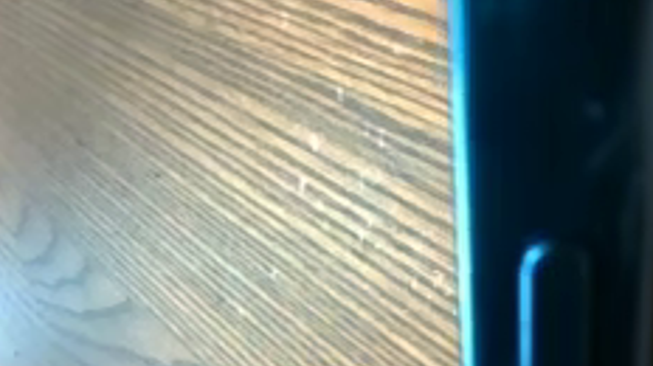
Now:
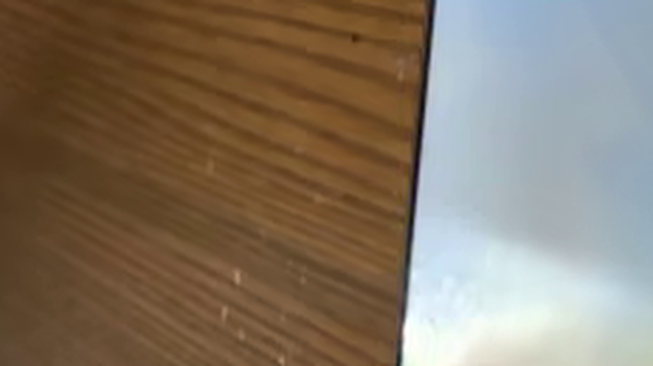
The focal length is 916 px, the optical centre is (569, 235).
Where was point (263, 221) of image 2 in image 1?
[339, 77]
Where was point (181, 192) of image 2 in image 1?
[256, 50]
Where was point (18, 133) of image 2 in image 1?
out of view
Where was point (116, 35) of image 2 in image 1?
out of view
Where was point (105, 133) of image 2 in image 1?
out of view
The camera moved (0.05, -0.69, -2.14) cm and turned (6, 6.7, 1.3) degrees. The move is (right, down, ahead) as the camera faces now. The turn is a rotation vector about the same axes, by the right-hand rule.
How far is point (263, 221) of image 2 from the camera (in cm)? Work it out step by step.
Match in image 1: (339, 77)
Lens distortion: small
With the camera's turn undone = (339, 77) rotated by (-6, -6.7, -1.3) degrees = (222, 177)
Disparity in y = 177 - 221 = -44 px
Pixels from centre = 177 - 235 = -58 px
Depth = (focal length * move down - pixels from centre * move ahead) / disparity = (916 * (-0.69) - (-58) * (-2.14)) / (-44) = (-632.04 - 124.12) / (-44) = -756.16 / (-44) = 17.2 cm
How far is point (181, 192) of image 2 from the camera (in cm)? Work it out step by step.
Match in image 1: (256, 50)
Lens distortion: small
With the camera's turn undone = (256, 50) rotated by (-6, -6.7, -1.3) degrees = (134, 150)
Disparity in x = 134 - 181 = -47 px
Pixels from centre = 134 - 569 = -435 px
Depth = (focal length * move right - pixels from centre * move ahead) / disparity = (916 * 0.05 - (-435) * (-2.14)) / (-47) = (45.8 - 930.9) / (-47) = -885.1 / (-47) = 18.8 cm
